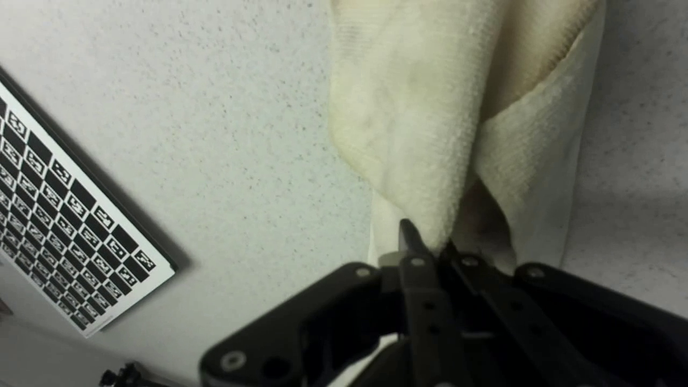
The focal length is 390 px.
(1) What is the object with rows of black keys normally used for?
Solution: Typing
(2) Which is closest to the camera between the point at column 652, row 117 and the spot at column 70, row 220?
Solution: The point at column 652, row 117
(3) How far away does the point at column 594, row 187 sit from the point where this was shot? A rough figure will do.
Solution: 0.21m
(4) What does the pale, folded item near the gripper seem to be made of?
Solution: Soft, ribbed fabric
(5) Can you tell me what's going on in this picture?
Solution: A black gripper is at a bunched, cream-coloured cloth on a pale speckled surface, with a keyboard with black keys off to the left.
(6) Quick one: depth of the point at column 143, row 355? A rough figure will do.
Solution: 0.68m
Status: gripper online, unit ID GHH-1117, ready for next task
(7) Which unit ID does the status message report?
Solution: The status message reports unit ID GHH-1117.
